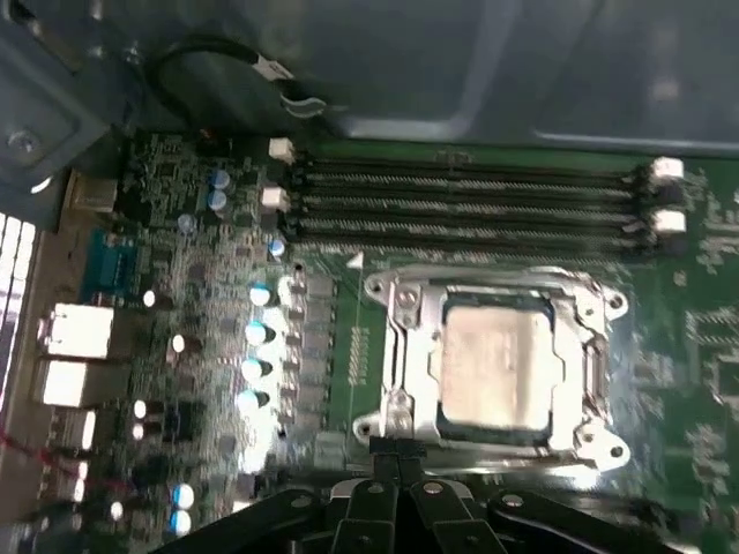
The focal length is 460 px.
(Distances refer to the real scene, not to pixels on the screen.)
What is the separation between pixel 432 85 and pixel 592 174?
7.8cm

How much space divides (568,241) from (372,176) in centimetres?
8.5

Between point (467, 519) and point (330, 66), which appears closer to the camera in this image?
point (467, 519)

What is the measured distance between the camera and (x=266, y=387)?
0.183 metres

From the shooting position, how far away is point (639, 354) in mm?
178

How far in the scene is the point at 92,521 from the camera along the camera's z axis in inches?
6.85

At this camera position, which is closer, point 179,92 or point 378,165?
point 179,92

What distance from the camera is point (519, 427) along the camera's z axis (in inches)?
6.66

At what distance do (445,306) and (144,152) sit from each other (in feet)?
0.486

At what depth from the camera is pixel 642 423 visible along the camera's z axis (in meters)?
0.174

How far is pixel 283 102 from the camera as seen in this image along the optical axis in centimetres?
17.7

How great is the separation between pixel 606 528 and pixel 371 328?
10.6 cm

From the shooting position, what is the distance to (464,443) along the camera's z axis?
0.172m

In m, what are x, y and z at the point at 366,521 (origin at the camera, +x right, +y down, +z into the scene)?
(-0.001, 0.051, 0.096)

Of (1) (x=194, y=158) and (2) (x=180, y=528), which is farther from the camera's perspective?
(1) (x=194, y=158)

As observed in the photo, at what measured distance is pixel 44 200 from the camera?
160 mm

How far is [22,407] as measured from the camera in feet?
0.506

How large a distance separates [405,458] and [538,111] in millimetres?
134

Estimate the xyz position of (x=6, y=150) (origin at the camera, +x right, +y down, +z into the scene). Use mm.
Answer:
(-103, -37, 128)

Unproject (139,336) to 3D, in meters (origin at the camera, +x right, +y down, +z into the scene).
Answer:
(-0.092, 0.021, 0.181)

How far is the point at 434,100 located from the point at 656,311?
121 mm

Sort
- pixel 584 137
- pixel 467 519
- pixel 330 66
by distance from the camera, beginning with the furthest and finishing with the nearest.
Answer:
1. pixel 584 137
2. pixel 330 66
3. pixel 467 519

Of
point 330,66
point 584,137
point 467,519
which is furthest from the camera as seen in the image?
point 584,137
